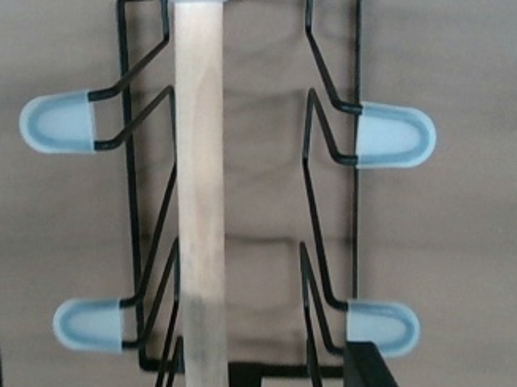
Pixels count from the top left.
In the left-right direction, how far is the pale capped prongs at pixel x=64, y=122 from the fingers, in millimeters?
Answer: 37 millimeters to the left or so.
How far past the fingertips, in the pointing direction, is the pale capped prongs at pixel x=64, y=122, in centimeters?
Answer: 3.6 centimeters ahead.
